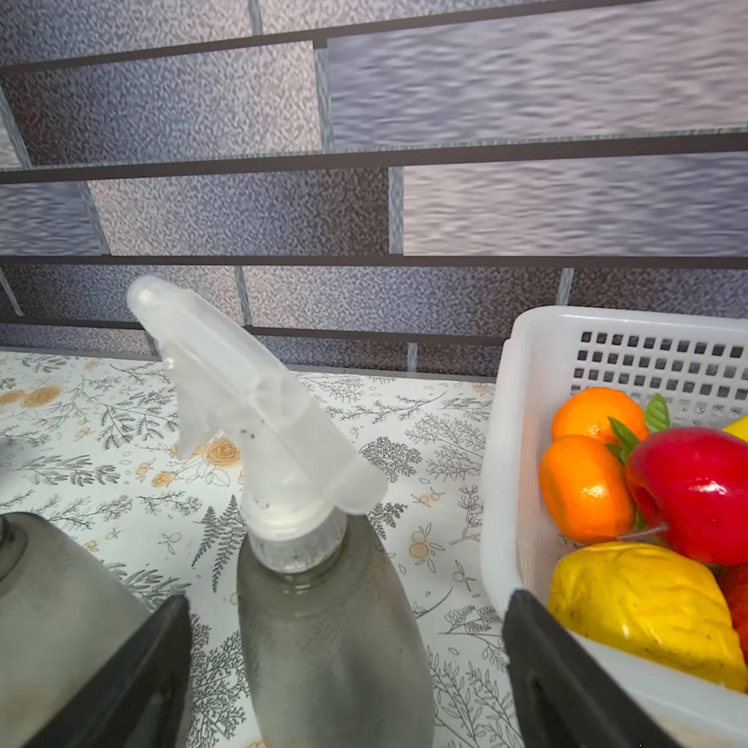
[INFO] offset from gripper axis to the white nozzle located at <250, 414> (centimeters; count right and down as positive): -2.5, -3.2
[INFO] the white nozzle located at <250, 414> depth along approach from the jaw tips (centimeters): 2.8
